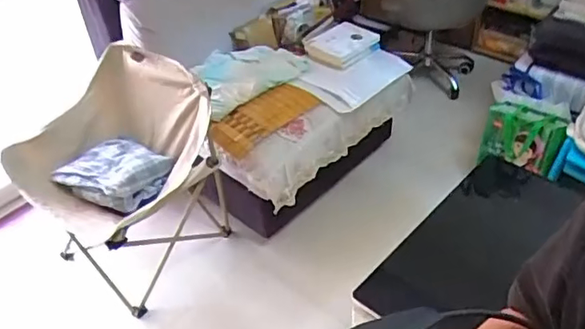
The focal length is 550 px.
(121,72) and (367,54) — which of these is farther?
(367,54)

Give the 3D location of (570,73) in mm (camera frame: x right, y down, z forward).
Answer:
(1022, -335, 2011)

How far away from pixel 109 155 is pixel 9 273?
689mm

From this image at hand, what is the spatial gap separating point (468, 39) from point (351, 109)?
1259 millimetres

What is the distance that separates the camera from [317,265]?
6.500 ft

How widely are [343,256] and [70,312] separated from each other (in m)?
0.988

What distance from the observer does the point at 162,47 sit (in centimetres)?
227.3

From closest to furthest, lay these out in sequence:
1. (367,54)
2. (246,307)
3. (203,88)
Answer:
(203,88) → (246,307) → (367,54)

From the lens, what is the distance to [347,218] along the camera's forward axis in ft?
7.067

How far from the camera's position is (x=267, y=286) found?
1843 millimetres

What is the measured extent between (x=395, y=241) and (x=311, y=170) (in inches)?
24.89

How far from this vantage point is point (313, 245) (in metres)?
2.024

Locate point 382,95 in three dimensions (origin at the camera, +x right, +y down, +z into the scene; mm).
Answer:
(326, -250, 1986)

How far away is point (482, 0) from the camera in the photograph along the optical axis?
8.344 feet

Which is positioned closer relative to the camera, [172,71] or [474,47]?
[172,71]

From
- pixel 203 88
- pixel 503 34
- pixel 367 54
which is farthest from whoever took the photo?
pixel 503 34

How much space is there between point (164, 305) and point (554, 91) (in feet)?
5.012

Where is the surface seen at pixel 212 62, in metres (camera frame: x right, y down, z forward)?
(-0.286, -0.366, 1.951)

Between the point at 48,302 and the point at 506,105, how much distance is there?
1.738 m

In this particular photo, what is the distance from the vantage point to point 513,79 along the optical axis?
79.15 inches

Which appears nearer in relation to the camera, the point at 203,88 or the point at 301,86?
the point at 203,88

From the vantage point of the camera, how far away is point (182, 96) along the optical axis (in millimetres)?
1704

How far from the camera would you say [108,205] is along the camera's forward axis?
167.0 centimetres
